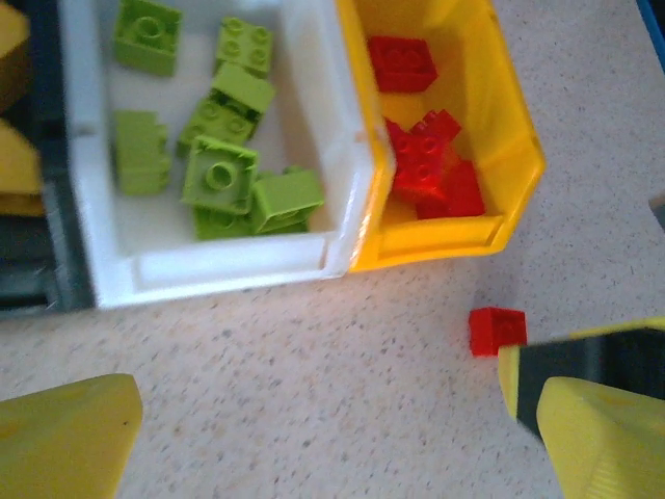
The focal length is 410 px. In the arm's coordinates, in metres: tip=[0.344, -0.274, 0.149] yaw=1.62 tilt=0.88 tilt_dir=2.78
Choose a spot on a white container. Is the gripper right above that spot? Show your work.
White container: pixel (147, 257)
Where the gripper would land: (227, 386)
Error right in the picture: about -0.046 m
Error up in the picture: about 0.052 m
Picture right, in the arm's axes = (cos(yaw), sin(yaw)) = (cos(1.62), sin(1.62)) = (-0.049, 0.999)
Picture up, in the arm's axes = (-sin(yaw), cos(yaw)) = (-0.999, -0.049)
Move = error right * picture right + error up * picture up = -0.046 * (-0.049, 0.999) + 0.052 * (-0.999, -0.049) = (-0.050, -0.049) m
New position = tip + move = (0.344, -0.274) + (-0.050, -0.049) = (0.294, -0.323) m
Distance to move = sqrt((-0.050)^2 + (-0.049)^2) = 0.070 m
Lined up (within 0.02 m)? 0.070 >= 0.02, so no
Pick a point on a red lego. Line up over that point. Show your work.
Red lego: pixel (402, 62)
Where the gripper would land: (227, 386)
Error right in the picture: about 0.100 m
Error up in the picture: about 0.222 m
Picture right, in the arm's axes = (cos(yaw), sin(yaw)) = (cos(1.62), sin(1.62)) = (-0.049, 0.999)
Picture up, in the arm's axes = (-sin(yaw), cos(yaw)) = (-0.999, -0.049)
Move = error right * picture right + error up * picture up = 0.100 * (-0.049, 0.999) + 0.222 * (-0.999, -0.049) = (-0.227, 0.089) m
New position = tip + move = (0.344, -0.274) + (-0.227, 0.089) = (0.117, -0.185) m
Distance to move = sqrt((-0.227)^2 + 0.089^2) = 0.244 m
Lined up before the move (within 0.02 m)? 0.244 >= 0.02, so no
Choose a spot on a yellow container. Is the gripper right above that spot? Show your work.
Yellow container: pixel (476, 87)
Where the gripper would land: (227, 386)
Error right in the picture: about 0.138 m
Error up in the picture: about 0.191 m
Picture right, in the arm's axes = (cos(yaw), sin(yaw)) = (cos(1.62), sin(1.62)) = (-0.049, 0.999)
Picture up, in the arm's axes = (-sin(yaw), cos(yaw)) = (-0.999, -0.049)
Move = error right * picture right + error up * picture up = 0.138 * (-0.049, 0.999) + 0.191 * (-0.999, -0.049) = (-0.198, 0.129) m
New position = tip + move = (0.344, -0.274) + (-0.198, 0.129) = (0.146, -0.145) m
Distance to move = sqrt((-0.198)^2 + 0.129^2) = 0.236 m
Lined up (within 0.02 m)? 0.236 >= 0.02, so no
